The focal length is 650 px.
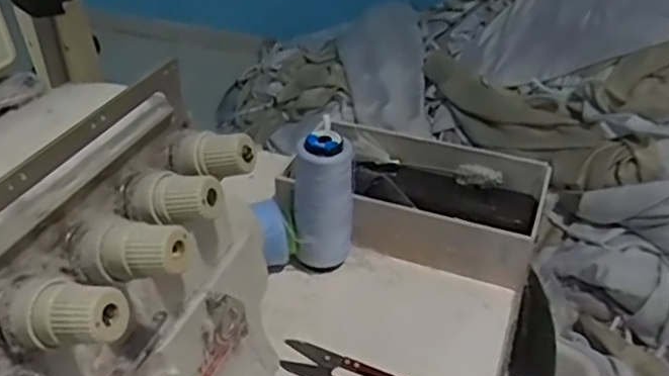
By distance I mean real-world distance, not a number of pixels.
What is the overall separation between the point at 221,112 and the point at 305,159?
179.4 centimetres

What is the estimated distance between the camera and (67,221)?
0.751ft

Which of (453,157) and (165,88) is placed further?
(453,157)

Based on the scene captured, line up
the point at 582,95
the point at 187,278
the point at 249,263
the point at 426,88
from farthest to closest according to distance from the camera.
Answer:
1. the point at 426,88
2. the point at 582,95
3. the point at 249,263
4. the point at 187,278

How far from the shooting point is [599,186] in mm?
1385

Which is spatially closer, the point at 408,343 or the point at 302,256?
the point at 408,343

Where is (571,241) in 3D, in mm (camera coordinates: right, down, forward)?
(495, 111, 1363)

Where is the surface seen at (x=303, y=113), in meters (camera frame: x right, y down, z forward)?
(-0.090, -0.213, 1.866)

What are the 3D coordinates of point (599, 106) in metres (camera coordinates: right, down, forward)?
(0.574, -0.176, 1.419)

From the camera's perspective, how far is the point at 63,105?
28.5 cm

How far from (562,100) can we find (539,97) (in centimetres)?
5.6

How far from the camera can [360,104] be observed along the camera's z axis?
5.769 ft

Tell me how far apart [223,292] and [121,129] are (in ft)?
0.313

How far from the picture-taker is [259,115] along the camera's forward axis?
2055 mm

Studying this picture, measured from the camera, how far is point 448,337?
18.08 inches

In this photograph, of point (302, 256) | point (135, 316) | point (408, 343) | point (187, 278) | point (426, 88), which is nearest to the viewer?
point (135, 316)

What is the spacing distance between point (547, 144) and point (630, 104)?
20.9 cm

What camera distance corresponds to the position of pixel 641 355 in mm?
1189

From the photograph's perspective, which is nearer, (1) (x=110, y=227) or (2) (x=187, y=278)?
(1) (x=110, y=227)

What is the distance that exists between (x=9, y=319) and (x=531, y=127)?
1.477m

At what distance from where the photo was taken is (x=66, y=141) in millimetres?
222

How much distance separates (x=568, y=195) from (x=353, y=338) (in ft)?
3.549

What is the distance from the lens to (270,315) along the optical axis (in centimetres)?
47.0
